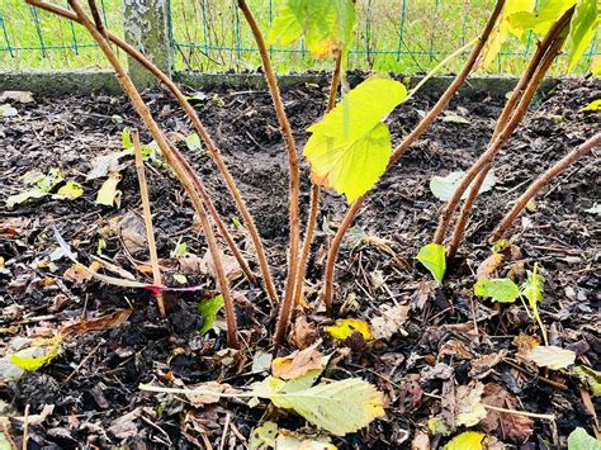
For this image, determine the depth of pixel (x=164, y=212).
Answer: 110.5 cm
how much behind the green leaf located at (x=329, y=403) is pixel (x=397, y=270)
Answer: 22.1 cm
How far away does the small green shoot located at (x=497, y=289) sit from the point where this was shot?
Answer: 87.6 cm
Give me the depth of the fallen leaf located at (x=98, y=323).
Answer: 86.0 cm
Using depth, how far is the green leaf located at (x=329, y=403) from the small green shoot located at (x=497, y=289)?
Answer: 22.5 cm
Quick check: how far is the fallen leaf located at (x=98, y=323) from pixel (x=116, y=320)?
Answer: 1.8 cm
Say the depth of pixel (x=116, y=320).
Answer: 86.8 cm
Camera-to-pixel (x=526, y=353) range?
Answer: 83.5 cm
